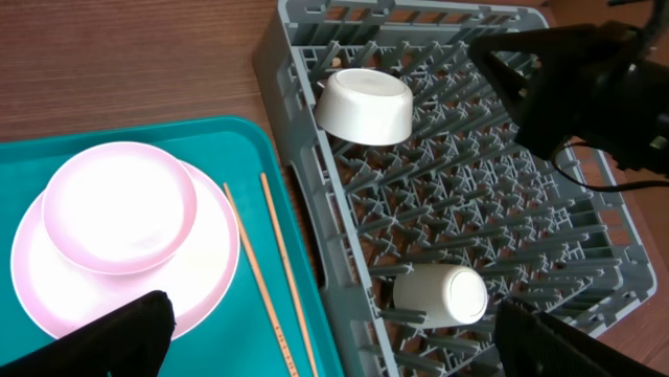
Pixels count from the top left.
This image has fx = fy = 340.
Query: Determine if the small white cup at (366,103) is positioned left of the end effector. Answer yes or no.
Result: No
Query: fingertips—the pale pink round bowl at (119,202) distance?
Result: ~32.4 cm
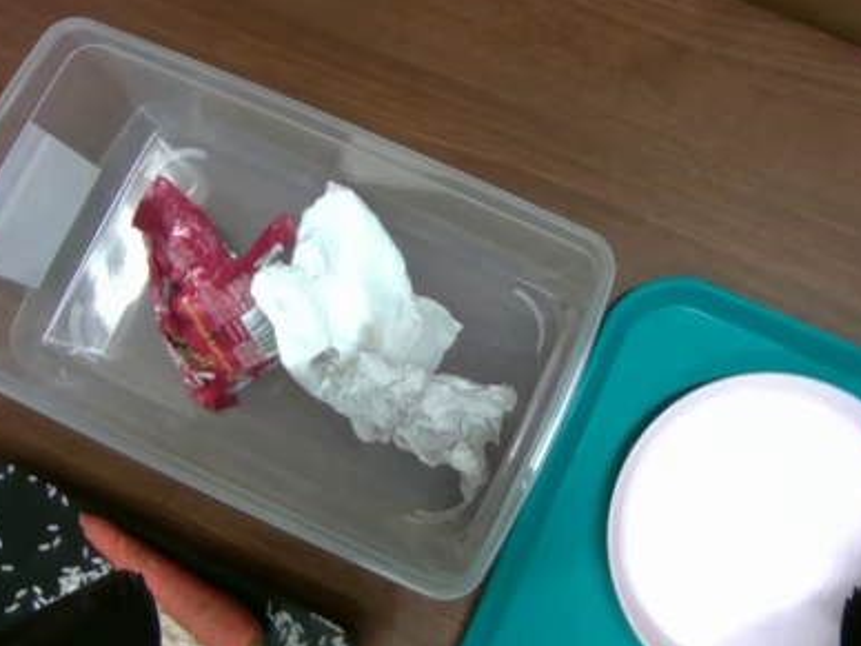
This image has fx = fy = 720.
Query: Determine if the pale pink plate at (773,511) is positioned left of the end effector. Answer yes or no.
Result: No
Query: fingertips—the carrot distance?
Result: ~36.0 cm
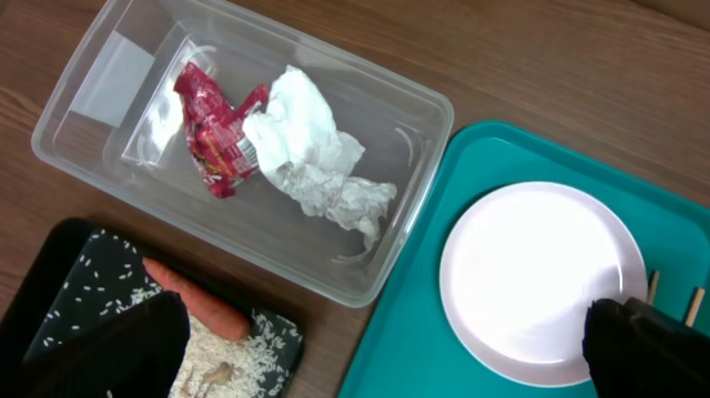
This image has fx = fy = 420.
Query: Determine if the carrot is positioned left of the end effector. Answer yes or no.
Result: Yes
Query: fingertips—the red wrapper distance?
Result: ~35.7 cm
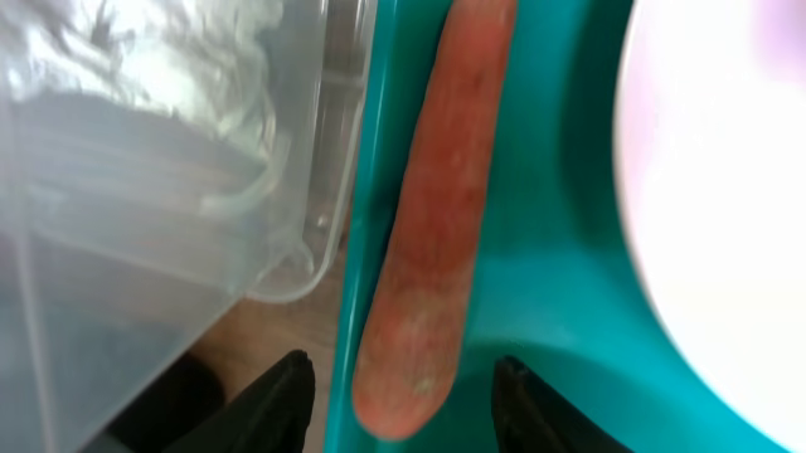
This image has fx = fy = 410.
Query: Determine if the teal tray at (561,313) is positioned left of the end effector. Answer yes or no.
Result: No
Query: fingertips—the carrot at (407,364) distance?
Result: ~1.1 cm
